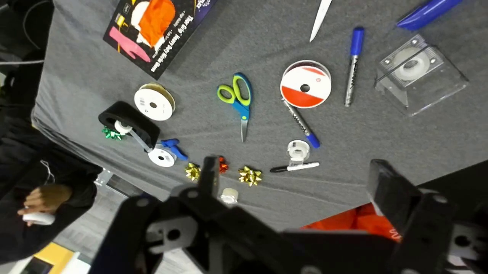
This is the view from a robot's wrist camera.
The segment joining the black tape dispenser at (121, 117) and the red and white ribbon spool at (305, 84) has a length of 19 inches.
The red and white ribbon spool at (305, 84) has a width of 4 inches.
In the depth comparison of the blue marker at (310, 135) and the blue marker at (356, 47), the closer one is the blue marker at (356, 47).
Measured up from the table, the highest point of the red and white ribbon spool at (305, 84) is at 1 inch.
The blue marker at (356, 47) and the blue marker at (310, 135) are 9 inches apart.
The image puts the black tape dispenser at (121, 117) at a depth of 29 inches.
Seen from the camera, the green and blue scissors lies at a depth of 26 inches.
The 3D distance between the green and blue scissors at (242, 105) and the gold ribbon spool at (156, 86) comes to 9 inches.
